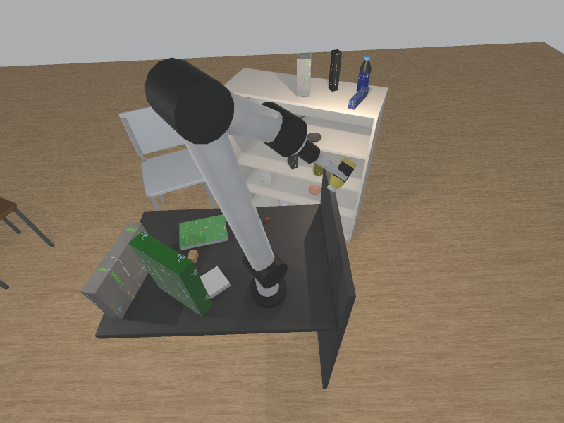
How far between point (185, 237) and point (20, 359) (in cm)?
146.8

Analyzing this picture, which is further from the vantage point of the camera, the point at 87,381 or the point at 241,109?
the point at 87,381

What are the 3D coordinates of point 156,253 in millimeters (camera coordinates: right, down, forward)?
(-370, 124, 886)

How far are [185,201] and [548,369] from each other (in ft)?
8.767

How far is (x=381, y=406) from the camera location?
5.082 feet

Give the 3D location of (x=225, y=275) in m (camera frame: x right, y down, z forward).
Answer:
(-0.216, 0.245, 1.153)

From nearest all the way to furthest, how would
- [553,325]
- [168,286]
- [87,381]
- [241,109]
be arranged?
[241,109] → [168,286] → [87,381] → [553,325]

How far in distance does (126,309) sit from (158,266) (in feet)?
1.033

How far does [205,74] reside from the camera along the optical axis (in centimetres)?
45.7

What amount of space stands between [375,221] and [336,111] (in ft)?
3.704

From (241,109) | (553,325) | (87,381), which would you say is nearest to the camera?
(241,109)

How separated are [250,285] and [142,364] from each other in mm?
1130

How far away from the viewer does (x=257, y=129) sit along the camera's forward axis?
623mm

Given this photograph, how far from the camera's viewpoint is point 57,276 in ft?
7.035

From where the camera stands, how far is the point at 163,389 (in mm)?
1638

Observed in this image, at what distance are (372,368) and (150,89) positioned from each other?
5.760 feet

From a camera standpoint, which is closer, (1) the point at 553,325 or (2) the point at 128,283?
(2) the point at 128,283

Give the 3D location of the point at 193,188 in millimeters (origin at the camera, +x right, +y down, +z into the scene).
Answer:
(-803, -208, 2718)

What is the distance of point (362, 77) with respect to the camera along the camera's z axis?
5.185 feet

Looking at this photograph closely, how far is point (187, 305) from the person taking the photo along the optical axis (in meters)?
1.059

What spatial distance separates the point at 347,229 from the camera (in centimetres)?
231.7

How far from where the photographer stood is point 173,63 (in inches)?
18.54
